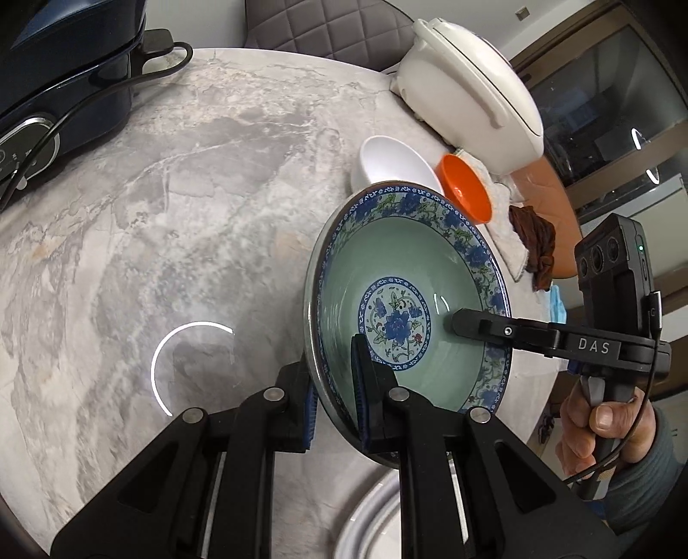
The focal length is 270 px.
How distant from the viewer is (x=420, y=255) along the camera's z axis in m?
0.16

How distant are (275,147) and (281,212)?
3.12 inches

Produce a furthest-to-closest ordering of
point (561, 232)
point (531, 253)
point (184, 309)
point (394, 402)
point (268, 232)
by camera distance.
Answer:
point (561, 232)
point (531, 253)
point (268, 232)
point (184, 309)
point (394, 402)

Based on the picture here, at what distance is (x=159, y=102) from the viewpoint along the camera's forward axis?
7.45 inches

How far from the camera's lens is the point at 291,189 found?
0.774 ft

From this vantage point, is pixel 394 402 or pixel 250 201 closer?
pixel 394 402

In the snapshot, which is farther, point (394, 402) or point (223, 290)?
point (223, 290)

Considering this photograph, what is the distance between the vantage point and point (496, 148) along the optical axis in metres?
0.36

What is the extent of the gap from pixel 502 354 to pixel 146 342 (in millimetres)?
244

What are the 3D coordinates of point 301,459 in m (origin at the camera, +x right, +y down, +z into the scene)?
(-0.027, 0.144, 0.169)

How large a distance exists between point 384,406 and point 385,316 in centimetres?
8.2

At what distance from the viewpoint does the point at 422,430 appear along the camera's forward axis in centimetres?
6.1

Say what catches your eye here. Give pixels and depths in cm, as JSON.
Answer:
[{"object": "blue-patterned bowl", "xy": [409, 301], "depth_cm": 16.3}, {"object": "marble table", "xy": [171, 214], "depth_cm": 17.6}]

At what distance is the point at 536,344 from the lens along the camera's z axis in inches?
4.39

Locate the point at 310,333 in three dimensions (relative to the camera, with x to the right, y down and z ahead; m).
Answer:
(-0.008, 0.019, 0.084)

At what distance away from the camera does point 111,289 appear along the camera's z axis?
13.8 centimetres

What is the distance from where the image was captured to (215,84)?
0.753ft

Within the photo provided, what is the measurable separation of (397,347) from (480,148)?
40.9 centimetres
